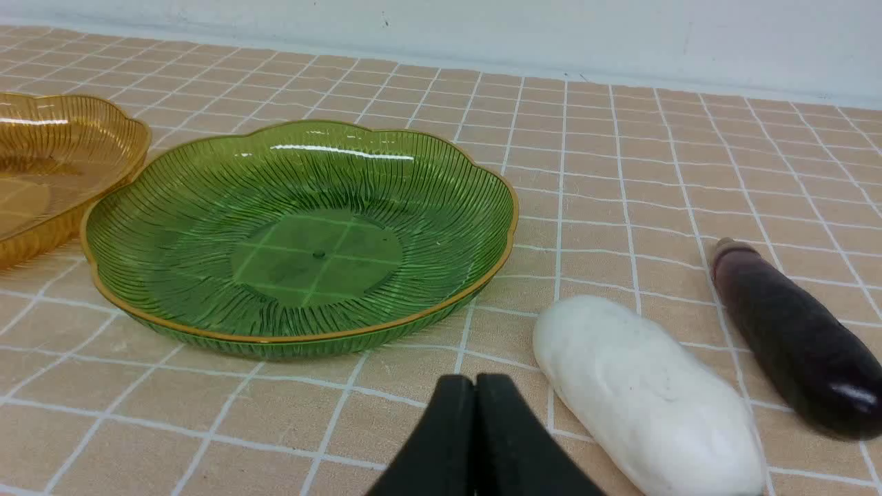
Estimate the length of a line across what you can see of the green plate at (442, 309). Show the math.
Real span ≈ 23.9 cm
Edge pixels: (90, 265), (517, 213)
Apparent span = sqrt((517 - 90)^2 + (265 - 213)^2) = 430 px
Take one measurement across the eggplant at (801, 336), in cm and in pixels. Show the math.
Real span ≈ 4.5 cm
Edge pixels: (763, 372), (829, 311)
Apparent span = sqrt((829 - 763)^2 + (372 - 311)^2) = 90 px
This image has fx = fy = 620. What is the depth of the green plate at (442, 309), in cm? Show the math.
Distance = focal length * real span / apparent span = 620 * 23.9 / 430 = 34.5 cm
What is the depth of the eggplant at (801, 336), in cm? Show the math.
Distance = focal length * real span / apparent span = 620 * 4.5 / 90 = 31.0 cm
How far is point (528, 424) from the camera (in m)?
0.094
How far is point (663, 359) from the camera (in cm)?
27.1
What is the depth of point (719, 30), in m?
0.696
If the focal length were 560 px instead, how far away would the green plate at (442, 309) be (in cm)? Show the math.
Distance = focal length * real span / apparent span = 560 * 23.9 / 430 = 31.1 cm
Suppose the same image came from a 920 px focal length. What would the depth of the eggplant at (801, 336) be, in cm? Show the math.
Distance = focal length * real span / apparent span = 920 * 4.5 / 90 = 46.0 cm
